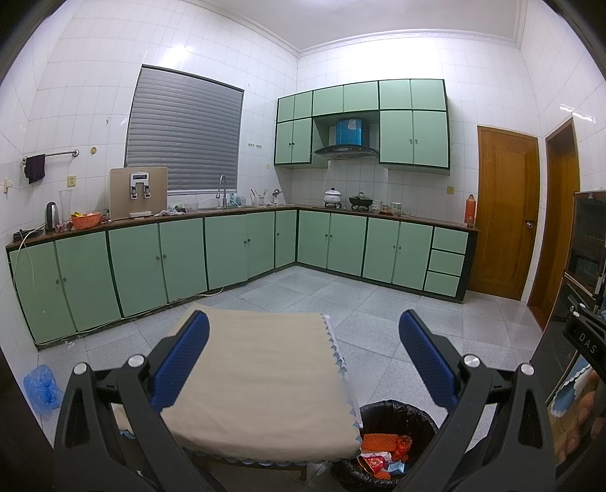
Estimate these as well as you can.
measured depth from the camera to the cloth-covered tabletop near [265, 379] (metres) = 0.53
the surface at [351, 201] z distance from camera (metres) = 2.76
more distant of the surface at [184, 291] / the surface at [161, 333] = surface at [184, 291]
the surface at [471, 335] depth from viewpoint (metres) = 1.46
